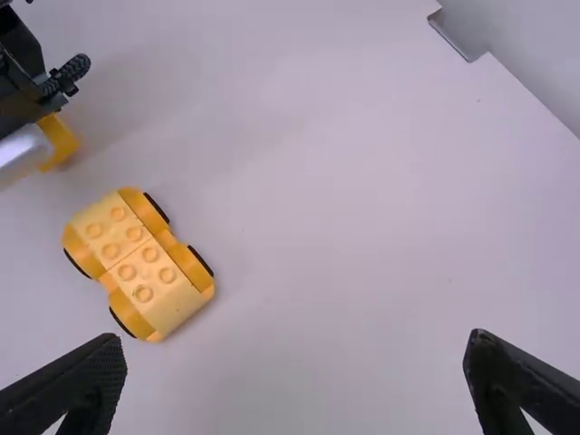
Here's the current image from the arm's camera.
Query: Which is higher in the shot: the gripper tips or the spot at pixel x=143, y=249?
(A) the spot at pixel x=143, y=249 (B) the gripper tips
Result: A
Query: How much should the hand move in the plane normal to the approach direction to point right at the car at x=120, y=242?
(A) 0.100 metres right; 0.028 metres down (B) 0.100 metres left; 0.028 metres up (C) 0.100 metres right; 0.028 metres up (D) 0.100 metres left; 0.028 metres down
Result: D
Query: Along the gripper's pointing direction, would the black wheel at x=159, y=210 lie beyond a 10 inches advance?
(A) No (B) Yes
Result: A
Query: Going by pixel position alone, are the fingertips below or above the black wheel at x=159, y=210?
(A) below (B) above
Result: A
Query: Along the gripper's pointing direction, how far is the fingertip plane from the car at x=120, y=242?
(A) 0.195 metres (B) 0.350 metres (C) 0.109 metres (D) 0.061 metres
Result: C
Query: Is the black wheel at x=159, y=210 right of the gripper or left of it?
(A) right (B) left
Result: B
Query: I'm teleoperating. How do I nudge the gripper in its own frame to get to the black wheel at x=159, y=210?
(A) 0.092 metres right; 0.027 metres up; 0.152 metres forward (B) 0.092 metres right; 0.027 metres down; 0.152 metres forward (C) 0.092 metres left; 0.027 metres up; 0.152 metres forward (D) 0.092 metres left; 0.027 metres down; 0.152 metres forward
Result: D
